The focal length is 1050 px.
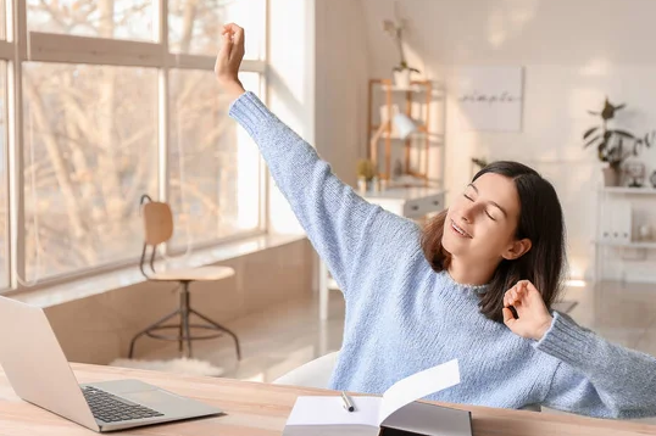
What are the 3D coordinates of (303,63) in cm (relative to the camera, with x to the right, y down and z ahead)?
(-16, -100, 677)

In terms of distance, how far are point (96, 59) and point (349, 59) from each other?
8.87 ft

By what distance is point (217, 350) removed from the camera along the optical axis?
208 inches

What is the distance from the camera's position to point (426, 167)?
804 cm

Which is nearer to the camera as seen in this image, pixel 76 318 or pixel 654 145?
pixel 76 318

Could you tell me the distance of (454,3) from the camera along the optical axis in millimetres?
7630

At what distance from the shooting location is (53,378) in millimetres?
1815

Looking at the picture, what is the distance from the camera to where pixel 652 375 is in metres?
1.94

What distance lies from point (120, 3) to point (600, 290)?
3.86 meters

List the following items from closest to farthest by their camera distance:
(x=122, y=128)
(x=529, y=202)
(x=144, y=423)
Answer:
1. (x=144, y=423)
2. (x=529, y=202)
3. (x=122, y=128)

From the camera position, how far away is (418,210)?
20.3 feet

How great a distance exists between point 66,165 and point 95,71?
52 centimetres

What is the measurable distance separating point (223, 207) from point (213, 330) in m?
1.16

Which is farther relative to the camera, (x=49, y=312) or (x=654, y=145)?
(x=654, y=145)

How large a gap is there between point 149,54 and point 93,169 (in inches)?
29.5

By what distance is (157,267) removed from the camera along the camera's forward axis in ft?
18.7

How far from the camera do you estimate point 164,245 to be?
5.86 meters

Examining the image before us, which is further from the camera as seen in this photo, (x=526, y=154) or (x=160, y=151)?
(x=526, y=154)

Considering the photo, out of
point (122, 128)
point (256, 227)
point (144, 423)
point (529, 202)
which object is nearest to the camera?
point (144, 423)

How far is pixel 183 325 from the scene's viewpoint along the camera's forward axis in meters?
5.19

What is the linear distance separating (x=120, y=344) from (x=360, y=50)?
352 centimetres

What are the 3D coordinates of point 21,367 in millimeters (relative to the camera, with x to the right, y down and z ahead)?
(-556, 271, 1903)

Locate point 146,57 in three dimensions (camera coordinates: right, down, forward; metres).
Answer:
(-0.96, -0.85, 5.57)
